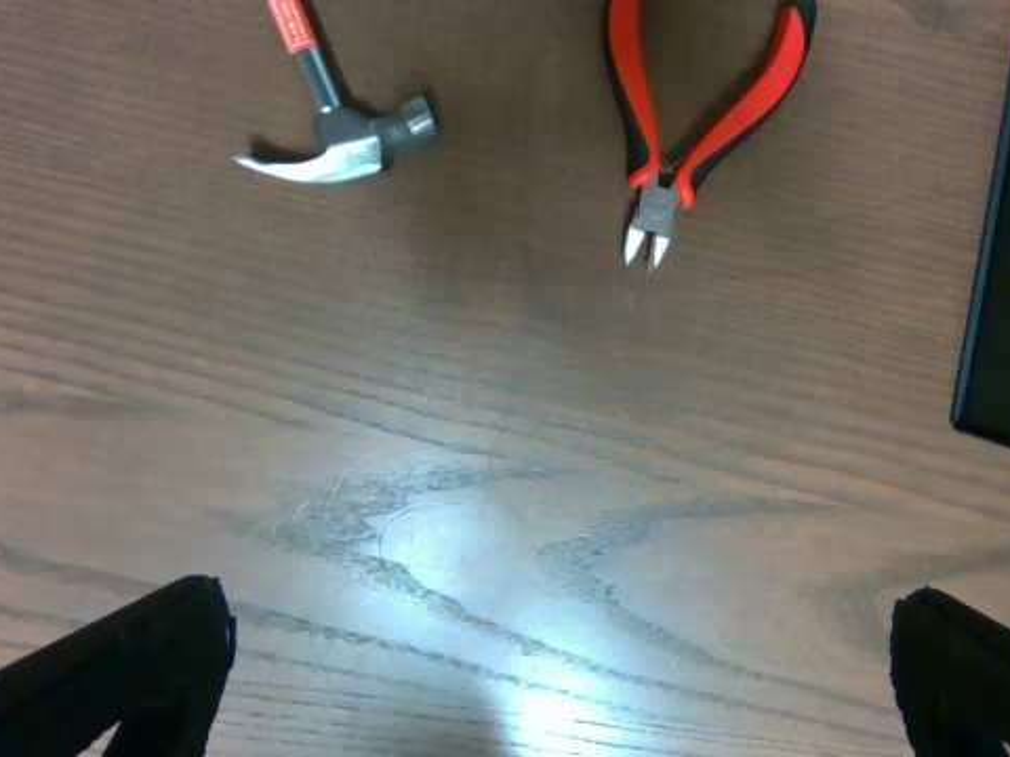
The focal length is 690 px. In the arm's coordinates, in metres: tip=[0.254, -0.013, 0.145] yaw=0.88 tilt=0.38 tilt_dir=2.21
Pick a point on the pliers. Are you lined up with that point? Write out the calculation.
Pliers: pixel (668, 179)
Spot straight below the gripper: (524, 433)
Gap right in the image ≈ 0.049 m
Gap up in the image ≈ 0.090 m
Image right, in the arm's axes = (cos(yaw), sin(yaw)) = (cos(0.88), sin(0.88)) = (0.637, 0.771)
Image up, in the arm's axes = (-sin(yaw), cos(yaw)) = (-0.771, 0.637)
Move = gap right · image right + gap up · image up = 0.049 · (0.637, 0.771) + 0.090 · (-0.771, 0.637) = (-0.038, 0.095) m
New position = tip + move = (0.254, -0.013) + (-0.038, 0.095) = (0.216, 0.082) m
Distance to move = √((-0.038)² + 0.095²) = 0.102 m
Lined up (within 0.02 m)? 0.102 ≥ 0.02, so no
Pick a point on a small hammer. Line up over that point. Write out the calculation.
Small hammer: pixel (362, 139)
Spot straight below the gripper: (524, 433)
Gap right in the image ≈ -0.054 m
Gap up in the image ≈ 0.100 m
Image right, in the arm's axes = (cos(yaw), sin(yaw)) = (cos(0.88), sin(0.88)) = (0.637, 0.771)
Image up, in the arm's axes = (-sin(yaw), cos(yaw)) = (-0.771, 0.637)
Move = gap right · image right + gap up · image up = -0.054 · (0.637, 0.771) + 0.100 · (-0.771, 0.637) = (-0.111, 0.022) m
New position = tip + move = (0.254, -0.013) + (-0.111, 0.022) = (0.143, 0.009) m
Distance to move = √((-0.111)² + 0.022²) = 0.113 m
Already lined up (within 0.02 m)? 0.113 ≥ 0.02, so no
